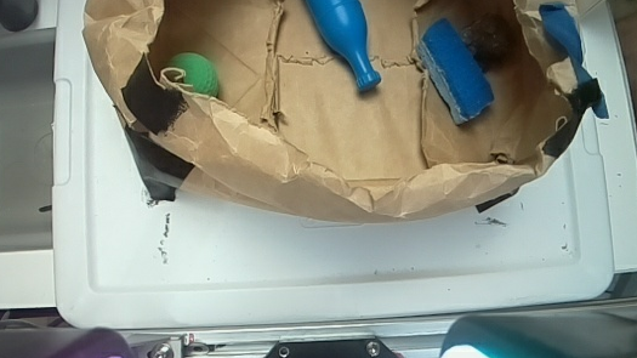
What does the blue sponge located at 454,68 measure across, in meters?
0.031 m
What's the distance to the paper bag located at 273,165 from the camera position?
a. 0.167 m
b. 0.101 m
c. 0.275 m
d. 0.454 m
a.
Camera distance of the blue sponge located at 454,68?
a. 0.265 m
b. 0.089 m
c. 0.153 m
a.
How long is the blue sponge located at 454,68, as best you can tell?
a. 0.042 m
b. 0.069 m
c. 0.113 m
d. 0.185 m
b.
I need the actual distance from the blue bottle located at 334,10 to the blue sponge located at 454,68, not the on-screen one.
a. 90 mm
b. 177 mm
a.
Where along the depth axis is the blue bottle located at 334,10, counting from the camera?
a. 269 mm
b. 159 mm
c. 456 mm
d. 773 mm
a.
